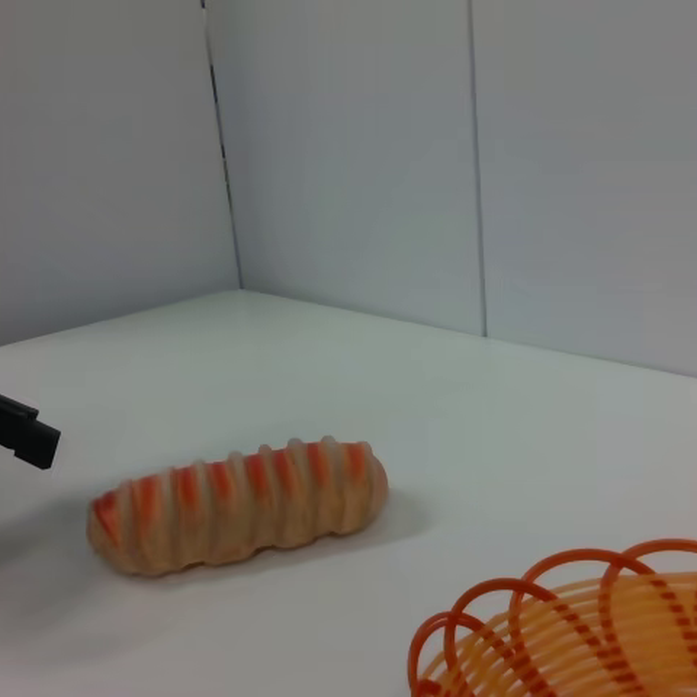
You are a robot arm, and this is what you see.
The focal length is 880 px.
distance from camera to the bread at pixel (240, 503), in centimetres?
41.6 cm
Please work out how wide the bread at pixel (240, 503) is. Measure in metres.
0.051 m
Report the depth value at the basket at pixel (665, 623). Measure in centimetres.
29.0 cm
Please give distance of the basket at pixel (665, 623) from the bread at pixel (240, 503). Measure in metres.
0.198 m
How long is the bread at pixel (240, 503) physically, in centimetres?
14.7 cm
